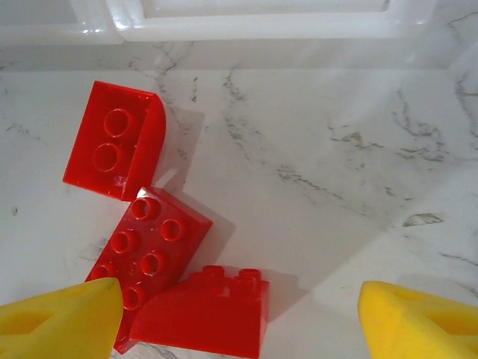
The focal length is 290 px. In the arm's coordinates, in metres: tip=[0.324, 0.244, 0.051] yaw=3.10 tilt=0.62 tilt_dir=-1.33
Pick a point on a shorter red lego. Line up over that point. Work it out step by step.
Shorter red lego: at (214, 313)
Spot straight below the gripper: (246, 289)
Offset right in the picture: about -0.011 m
Offset up in the picture: about -0.008 m
Picture right, in the arm's axes = (cos(yaw), sin(yaw)) = (cos(3.10), sin(3.10)) = (-0.999, 0.042)
Picture up, in the arm's axes = (-sin(yaw), cos(yaw)) = (-0.042, -0.999)
Move = offset right * picture right + offset up * picture up = -0.011 * (-0.999, 0.042) + (-0.008) * (-0.042, -0.999) = (0.011, 0.008) m
Goal = tip + move = (0.324, 0.244) + (0.011, 0.008) = (0.335, 0.252) m
Length of the move = sqrt(0.011^2 + 0.008^2) = 0.014 m
Lined up before the move (within 0.02 m)? 0.014 < 0.02, so yes
